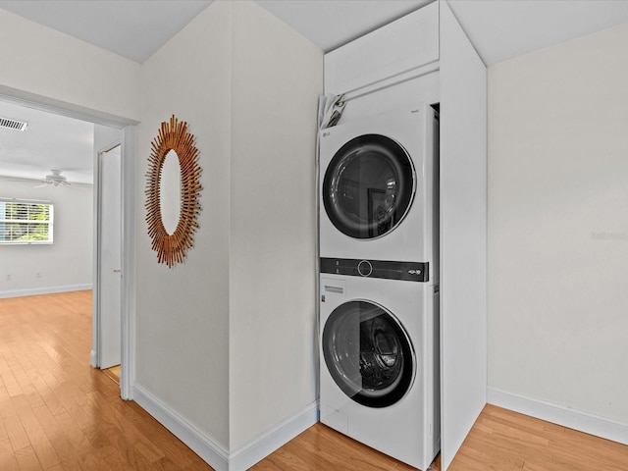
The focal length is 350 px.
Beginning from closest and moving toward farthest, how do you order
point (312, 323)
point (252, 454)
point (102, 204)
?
point (252, 454) → point (312, 323) → point (102, 204)

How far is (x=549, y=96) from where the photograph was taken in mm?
2232

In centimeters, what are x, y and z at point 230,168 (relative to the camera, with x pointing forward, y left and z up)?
(170, 40, 32)

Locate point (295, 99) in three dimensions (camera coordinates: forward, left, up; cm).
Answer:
(206, 11, 80)

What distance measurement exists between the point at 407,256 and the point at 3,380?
10.9 ft

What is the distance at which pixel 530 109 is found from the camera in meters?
2.30

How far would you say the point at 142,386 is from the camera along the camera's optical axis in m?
2.38

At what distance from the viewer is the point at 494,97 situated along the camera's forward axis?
2.43 metres

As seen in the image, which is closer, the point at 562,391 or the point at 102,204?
the point at 562,391

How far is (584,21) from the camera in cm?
196

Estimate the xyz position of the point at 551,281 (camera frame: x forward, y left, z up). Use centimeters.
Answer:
(223, -151, -29)

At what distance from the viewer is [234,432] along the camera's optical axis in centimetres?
170

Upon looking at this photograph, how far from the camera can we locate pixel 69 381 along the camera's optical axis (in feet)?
9.21

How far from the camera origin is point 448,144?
5.74 ft

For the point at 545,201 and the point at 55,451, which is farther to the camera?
the point at 545,201

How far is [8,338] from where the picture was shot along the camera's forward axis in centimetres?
403

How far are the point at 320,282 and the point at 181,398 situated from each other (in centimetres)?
104

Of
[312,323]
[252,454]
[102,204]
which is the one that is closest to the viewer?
[252,454]

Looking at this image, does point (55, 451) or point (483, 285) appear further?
point (483, 285)

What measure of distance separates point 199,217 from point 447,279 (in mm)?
1318

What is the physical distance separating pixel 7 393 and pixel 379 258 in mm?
2891

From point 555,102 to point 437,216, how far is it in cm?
123

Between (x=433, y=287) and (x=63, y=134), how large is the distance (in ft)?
14.1
